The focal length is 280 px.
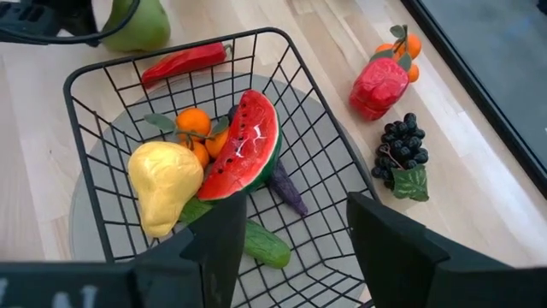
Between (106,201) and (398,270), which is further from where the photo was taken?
(106,201)

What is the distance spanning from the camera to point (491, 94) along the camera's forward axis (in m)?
0.497

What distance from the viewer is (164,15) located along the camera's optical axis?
0.389m

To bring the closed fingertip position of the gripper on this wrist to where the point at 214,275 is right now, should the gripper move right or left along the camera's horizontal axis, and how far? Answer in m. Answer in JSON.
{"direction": "left", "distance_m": 0.023}

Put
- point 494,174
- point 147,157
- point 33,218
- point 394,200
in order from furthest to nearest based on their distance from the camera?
point 494,174 → point 394,200 → point 33,218 → point 147,157

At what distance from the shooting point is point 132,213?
32.2 centimetres

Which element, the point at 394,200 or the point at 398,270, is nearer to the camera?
the point at 398,270

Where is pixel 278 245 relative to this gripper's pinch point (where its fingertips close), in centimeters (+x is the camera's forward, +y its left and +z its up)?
(20.4, 0.4, -8.7)

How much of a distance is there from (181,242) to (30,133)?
1.280ft

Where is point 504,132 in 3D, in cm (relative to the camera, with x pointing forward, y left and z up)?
(47.8, -40.5, 3.5)

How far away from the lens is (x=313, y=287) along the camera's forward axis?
1.089ft

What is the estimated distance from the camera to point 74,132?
0.224 m

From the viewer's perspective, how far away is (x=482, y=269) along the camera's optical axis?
0.048 meters

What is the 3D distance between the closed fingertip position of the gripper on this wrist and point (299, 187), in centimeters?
26.7

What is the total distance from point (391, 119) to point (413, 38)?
5.66 inches

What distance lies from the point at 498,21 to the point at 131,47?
2.622 meters

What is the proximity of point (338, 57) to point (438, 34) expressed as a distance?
217 mm

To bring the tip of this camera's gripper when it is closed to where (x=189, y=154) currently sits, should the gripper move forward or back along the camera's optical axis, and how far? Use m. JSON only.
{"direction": "forward", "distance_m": 0.169}

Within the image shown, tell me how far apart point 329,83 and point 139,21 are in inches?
11.29

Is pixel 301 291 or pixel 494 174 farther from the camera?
pixel 494 174

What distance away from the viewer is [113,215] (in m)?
0.319

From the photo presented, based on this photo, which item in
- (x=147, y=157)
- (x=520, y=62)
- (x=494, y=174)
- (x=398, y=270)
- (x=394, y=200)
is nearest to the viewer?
(x=398, y=270)

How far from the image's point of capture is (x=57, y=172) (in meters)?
0.327

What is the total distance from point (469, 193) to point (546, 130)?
1930 millimetres

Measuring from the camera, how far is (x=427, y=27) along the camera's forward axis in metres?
0.534

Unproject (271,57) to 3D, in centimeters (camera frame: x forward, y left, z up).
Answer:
(44.6, 0.2, 15.2)

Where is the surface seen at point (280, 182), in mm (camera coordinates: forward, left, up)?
(354, -11, -38)
